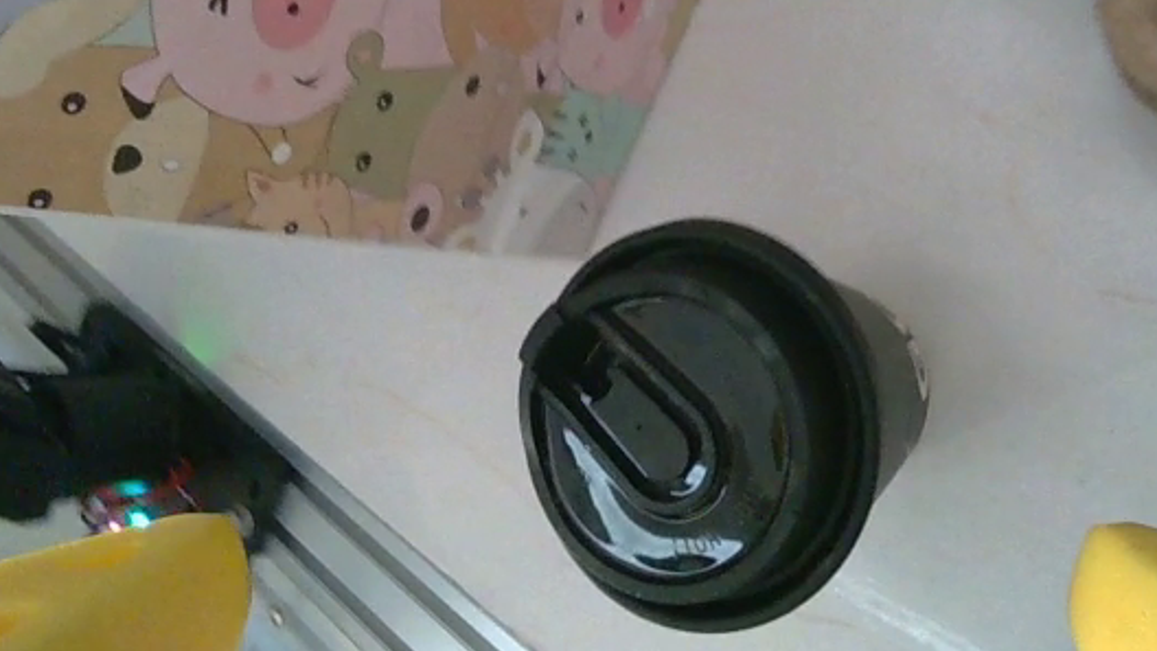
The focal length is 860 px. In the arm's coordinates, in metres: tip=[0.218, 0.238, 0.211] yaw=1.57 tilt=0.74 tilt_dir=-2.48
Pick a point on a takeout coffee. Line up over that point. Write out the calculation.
Takeout coffee: pixel (706, 417)
Where the gripper would land: (877, 455)
Gap right in the picture ≈ -0.030 m
Gap up in the picture ≈ 0.007 m
Picture right, in the arm's axes = (cos(yaw), sin(yaw)) = (cos(1.57), sin(1.57)) = (0.001, 1.000)
Picture up, in the arm's axes = (-sin(yaw), cos(yaw)) = (-1.000, 0.001)
Move = gap right * picture right + gap up * picture up = -0.030 * (0.001, 1.000) + 0.007 * (-1.000, 0.001) = (-0.007, -0.030) m
Goal = tip + move = (0.218, 0.238) + (-0.007, -0.030) = (0.211, 0.208) m
Length of the move = sqrt((-0.007)^2 + (-0.030)^2) = 0.031 m
Lined up before the move (within 0.02 m)? 0.031 >= 0.02, so no
